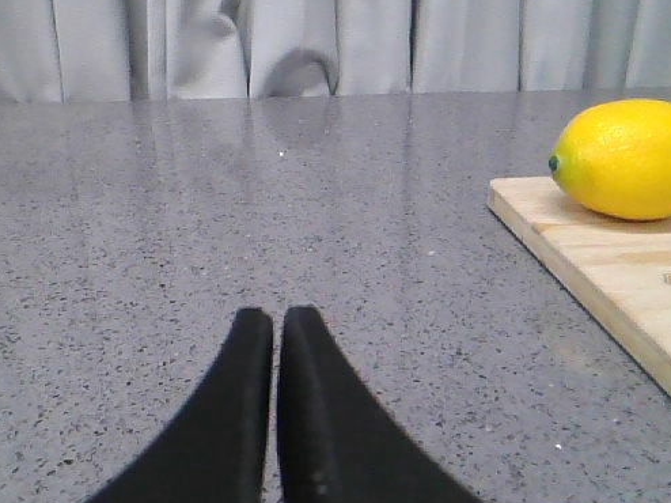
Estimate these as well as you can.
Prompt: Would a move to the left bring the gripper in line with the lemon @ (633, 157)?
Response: no

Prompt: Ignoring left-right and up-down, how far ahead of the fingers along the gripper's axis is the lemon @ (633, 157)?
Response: 8.4 inches

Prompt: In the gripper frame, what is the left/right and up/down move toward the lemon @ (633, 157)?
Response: right 7.0 inches; down 1.6 inches

